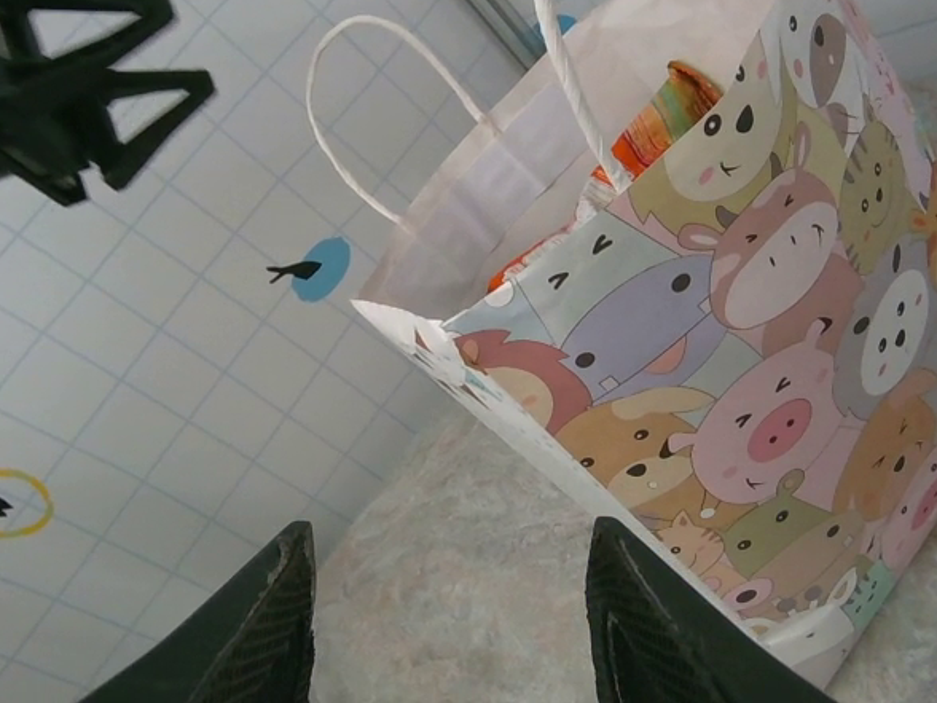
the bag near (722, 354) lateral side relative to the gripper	Right.
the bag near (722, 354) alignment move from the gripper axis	Right: 90 mm and down: 25 mm.
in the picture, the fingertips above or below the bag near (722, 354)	Below.
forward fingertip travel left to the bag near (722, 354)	110 mm.
